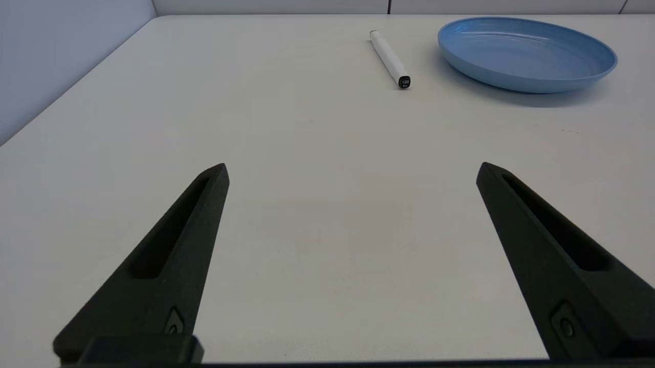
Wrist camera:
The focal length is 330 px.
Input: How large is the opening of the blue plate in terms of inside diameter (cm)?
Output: 19.1
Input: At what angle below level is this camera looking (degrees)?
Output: 43
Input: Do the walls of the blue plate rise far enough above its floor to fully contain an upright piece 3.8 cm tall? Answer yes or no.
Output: No
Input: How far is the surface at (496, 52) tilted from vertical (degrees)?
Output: 87
